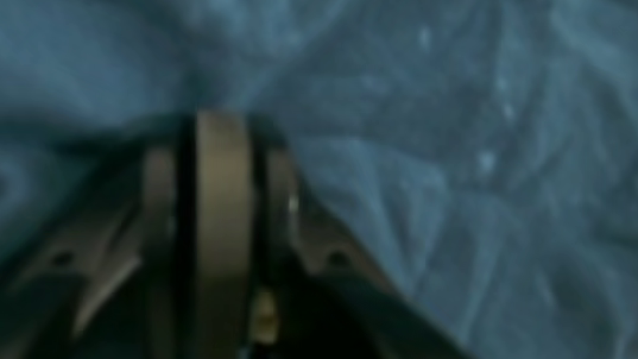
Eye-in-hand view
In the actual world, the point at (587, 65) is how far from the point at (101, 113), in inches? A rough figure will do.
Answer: 4 in.
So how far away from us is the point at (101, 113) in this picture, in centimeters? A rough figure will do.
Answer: 11 cm.
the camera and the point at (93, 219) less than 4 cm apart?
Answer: No.
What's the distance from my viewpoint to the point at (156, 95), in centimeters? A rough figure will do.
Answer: 11 cm.
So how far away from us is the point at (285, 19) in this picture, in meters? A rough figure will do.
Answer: 0.12 m.
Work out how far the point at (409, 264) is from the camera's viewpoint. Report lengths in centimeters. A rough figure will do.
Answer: 14 cm.
